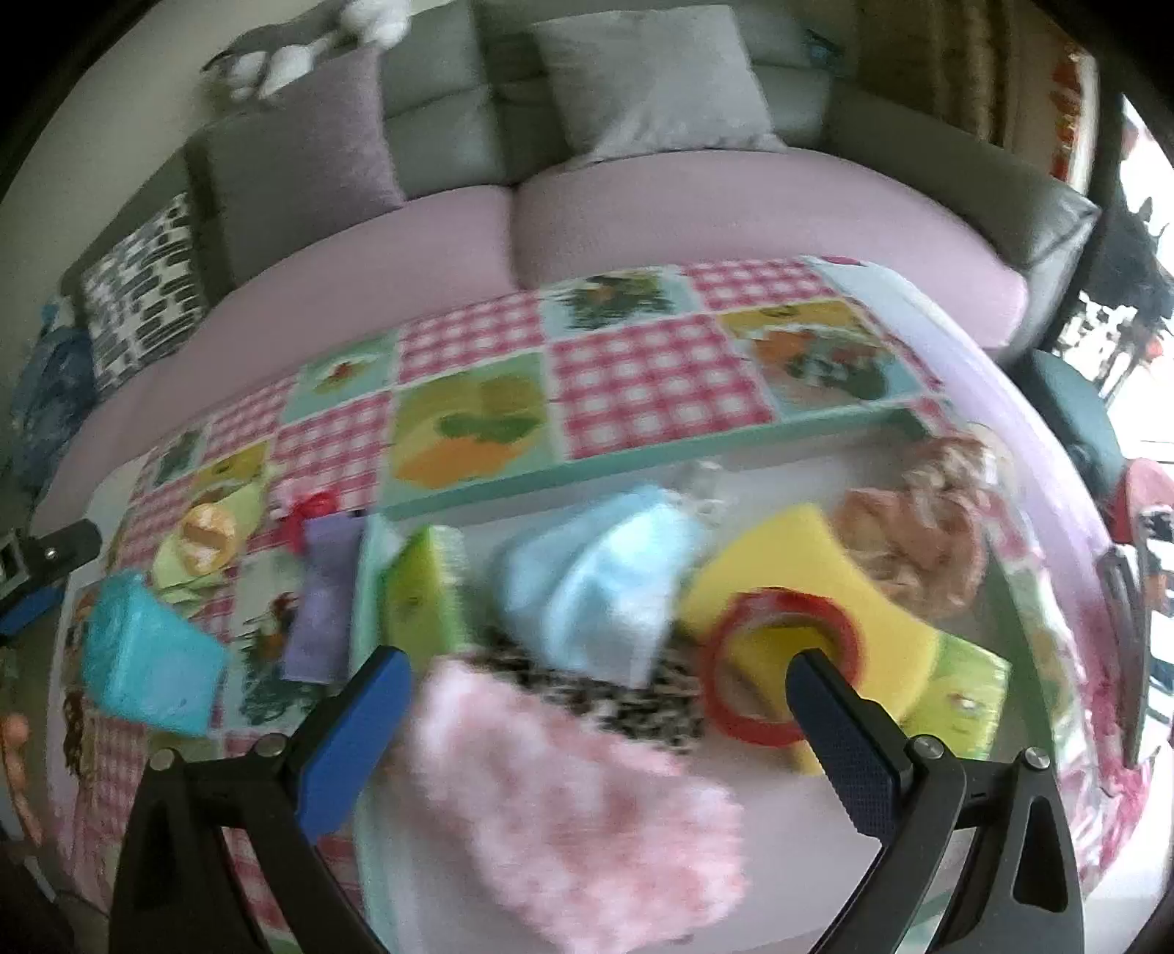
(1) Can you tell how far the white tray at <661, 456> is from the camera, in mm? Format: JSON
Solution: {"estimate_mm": 210}
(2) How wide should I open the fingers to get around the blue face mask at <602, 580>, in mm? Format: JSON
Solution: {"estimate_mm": 66}
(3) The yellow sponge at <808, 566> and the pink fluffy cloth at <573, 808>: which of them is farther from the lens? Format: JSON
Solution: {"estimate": "yellow sponge"}
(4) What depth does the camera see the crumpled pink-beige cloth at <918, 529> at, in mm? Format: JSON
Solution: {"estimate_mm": 156}
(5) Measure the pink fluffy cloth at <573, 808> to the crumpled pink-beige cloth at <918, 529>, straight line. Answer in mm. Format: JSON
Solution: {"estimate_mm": 170}
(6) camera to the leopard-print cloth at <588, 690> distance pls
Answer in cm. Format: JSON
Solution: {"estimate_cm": 15}
